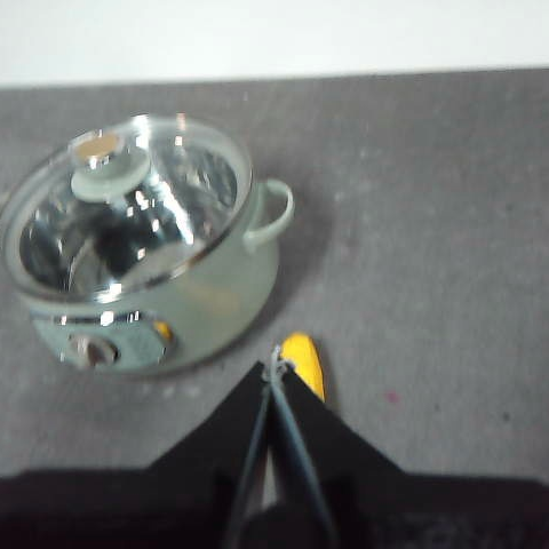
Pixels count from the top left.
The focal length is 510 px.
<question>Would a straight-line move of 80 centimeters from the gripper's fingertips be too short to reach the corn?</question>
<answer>no</answer>
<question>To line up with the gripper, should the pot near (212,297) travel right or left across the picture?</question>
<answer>right</answer>
